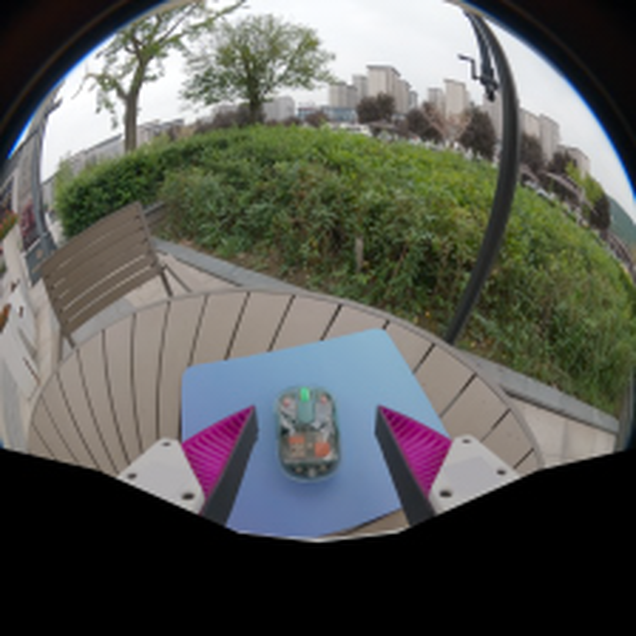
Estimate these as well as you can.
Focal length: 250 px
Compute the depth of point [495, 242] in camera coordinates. 475 millimeters
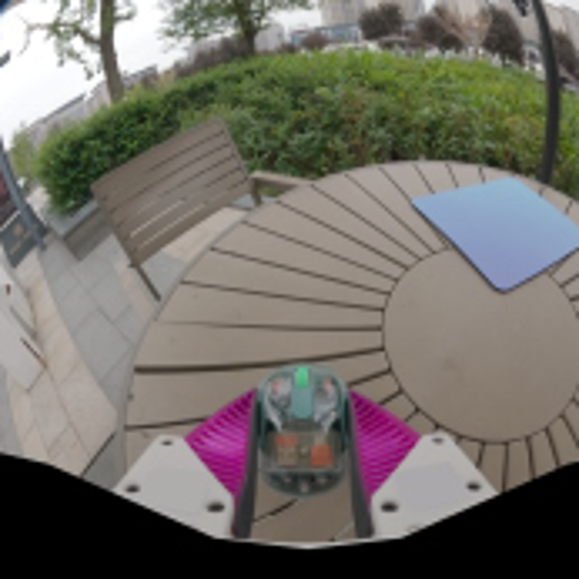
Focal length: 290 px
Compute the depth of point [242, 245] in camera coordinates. 421 millimeters
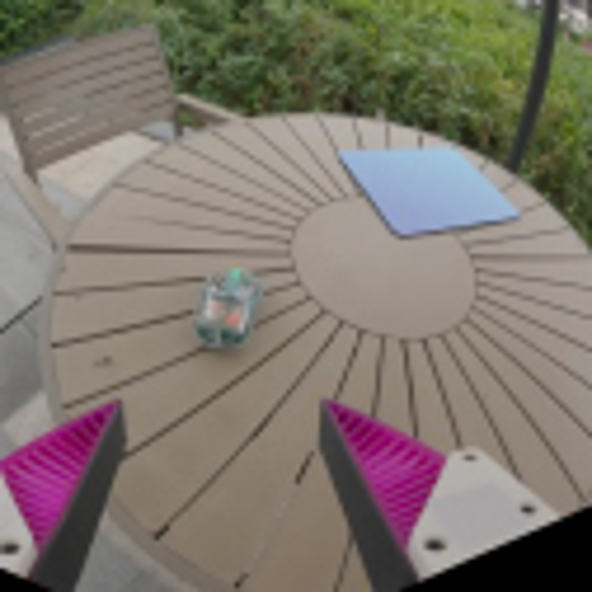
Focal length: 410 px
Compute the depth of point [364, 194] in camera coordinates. 588 millimeters
